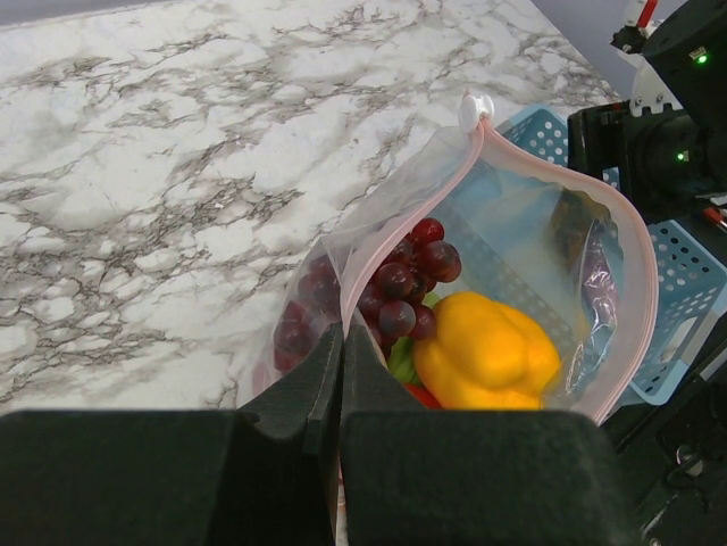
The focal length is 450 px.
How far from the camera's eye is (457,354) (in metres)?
0.24

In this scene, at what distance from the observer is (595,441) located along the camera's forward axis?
32 mm

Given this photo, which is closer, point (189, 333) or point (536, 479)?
point (536, 479)

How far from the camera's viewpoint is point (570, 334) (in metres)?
0.24

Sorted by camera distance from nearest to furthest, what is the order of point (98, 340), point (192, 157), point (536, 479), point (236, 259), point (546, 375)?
point (536, 479), point (546, 375), point (98, 340), point (236, 259), point (192, 157)

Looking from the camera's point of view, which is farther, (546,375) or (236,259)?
(236,259)

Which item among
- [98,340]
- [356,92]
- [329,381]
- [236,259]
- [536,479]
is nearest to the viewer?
[536,479]

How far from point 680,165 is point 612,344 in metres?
0.17

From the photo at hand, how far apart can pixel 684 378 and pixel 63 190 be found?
2.264ft

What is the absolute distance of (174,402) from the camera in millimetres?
379

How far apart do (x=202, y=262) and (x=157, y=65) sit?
26.7 cm

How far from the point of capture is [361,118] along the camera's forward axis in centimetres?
56.0

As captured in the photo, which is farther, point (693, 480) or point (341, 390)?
point (693, 480)

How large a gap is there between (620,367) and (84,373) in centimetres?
39.5

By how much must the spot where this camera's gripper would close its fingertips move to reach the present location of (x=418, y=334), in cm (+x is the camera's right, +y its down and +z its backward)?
(3.7, 1.4, -11.1)

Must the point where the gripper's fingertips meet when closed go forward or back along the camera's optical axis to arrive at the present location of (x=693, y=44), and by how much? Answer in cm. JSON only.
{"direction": "forward", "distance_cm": 8.9}

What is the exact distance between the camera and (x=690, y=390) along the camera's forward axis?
489 millimetres

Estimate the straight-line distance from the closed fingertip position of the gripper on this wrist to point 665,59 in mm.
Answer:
249

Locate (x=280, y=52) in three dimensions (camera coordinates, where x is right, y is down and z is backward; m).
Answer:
(-0.114, -0.293, -0.576)

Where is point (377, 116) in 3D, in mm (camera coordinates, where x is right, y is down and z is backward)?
(13, -207, -568)

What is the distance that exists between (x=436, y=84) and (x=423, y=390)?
48.9cm

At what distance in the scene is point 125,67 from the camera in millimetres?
511

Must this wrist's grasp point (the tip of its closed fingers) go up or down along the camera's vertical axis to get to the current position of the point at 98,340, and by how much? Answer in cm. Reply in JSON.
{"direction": "down", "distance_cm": 3.5}

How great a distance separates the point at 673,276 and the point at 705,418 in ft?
0.52

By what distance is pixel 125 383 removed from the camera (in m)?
0.38

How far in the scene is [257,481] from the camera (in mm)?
44

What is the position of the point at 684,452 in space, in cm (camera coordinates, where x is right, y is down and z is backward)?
(33.4, 18.3, -46.3)
